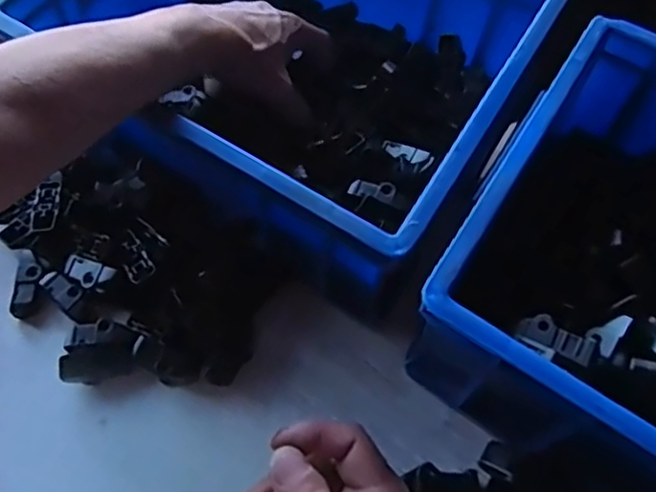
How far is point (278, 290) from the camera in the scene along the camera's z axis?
0.472 m

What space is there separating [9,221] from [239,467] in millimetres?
241

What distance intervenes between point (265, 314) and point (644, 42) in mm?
321

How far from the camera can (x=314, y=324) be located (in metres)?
0.472

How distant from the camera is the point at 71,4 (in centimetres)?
48.8

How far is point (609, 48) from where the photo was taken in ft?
1.488

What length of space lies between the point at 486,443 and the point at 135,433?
0.736ft

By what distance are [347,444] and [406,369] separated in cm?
9.9

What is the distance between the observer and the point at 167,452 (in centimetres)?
43.5

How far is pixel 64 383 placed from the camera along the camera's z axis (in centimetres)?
44.4

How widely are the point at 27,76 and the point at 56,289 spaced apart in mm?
192

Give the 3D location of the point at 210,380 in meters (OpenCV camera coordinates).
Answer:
(-0.079, 0.086, 0.452)

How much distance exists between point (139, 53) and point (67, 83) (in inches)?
2.27

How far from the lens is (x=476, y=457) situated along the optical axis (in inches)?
17.41

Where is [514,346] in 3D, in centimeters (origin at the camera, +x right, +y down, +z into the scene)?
(9.1, 4.6, 33.9)

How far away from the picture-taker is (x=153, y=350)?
44.5 centimetres

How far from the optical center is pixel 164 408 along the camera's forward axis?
1.460 ft

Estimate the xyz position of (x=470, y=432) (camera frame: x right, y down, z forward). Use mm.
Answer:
(91, 116, 454)
